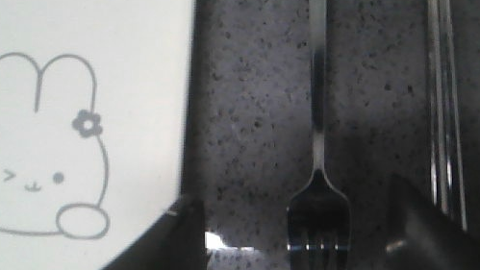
Would moving the gripper 11 centimeters in its pointing direction leave it still before the fork located at (317,209)? Reply YES or NO.
Answer: NO.
Please report the left/right offset of the fork located at (317,209) from the gripper.
Answer: 0.7 centimeters right.
